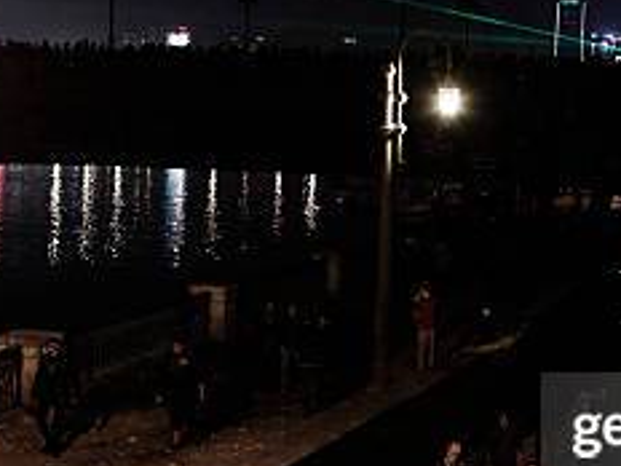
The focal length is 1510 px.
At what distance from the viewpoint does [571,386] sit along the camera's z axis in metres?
31.0

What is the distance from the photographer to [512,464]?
19.8 meters

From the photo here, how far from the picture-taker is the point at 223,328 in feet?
91.9

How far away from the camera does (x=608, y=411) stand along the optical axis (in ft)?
90.6

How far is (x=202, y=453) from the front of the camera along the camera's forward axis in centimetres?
2126

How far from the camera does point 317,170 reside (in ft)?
235

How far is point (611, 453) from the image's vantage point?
978 inches

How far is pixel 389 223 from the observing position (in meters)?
24.2

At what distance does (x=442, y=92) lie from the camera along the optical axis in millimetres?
25170
